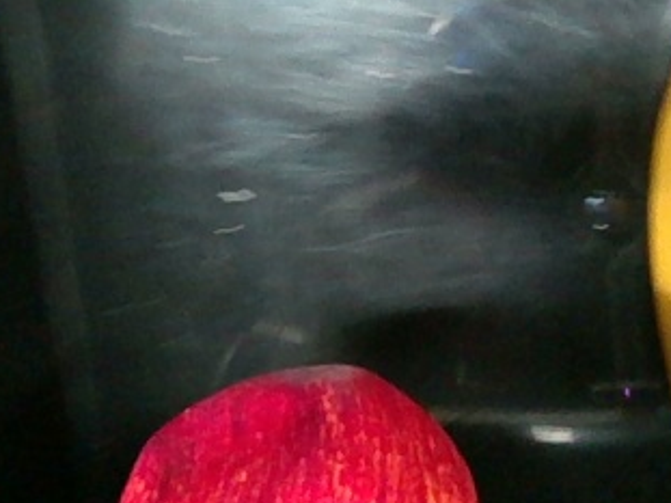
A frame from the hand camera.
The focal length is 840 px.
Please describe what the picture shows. The picture shows the upper part of a red apple in front of a dark, glossy surface with scuffs and reflections, with part of a yellow object at the right edge.
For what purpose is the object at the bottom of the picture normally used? It is normally eaten as food.
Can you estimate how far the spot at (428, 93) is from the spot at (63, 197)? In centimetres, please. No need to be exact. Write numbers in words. ten centimetres
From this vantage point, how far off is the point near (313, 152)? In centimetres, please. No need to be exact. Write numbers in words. twenty-two centimetres
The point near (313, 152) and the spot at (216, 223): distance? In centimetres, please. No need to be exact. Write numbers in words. three centimetres
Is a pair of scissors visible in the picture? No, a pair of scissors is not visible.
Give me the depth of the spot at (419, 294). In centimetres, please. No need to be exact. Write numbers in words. twenty-three centimetres
